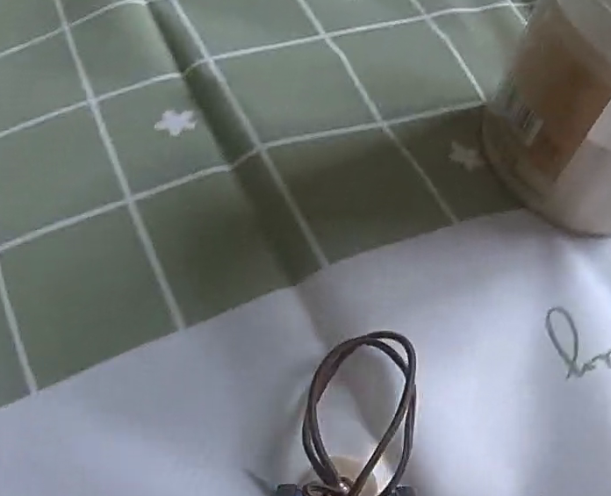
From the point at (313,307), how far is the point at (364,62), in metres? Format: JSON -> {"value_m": 0.11}
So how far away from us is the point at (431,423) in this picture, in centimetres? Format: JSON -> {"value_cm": 17}
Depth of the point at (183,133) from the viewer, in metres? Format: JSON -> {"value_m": 0.22}
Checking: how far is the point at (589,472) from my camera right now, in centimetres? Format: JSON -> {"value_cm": 17}
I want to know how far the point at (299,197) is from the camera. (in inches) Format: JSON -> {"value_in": 8}
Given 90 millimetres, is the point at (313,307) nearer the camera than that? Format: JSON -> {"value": false}
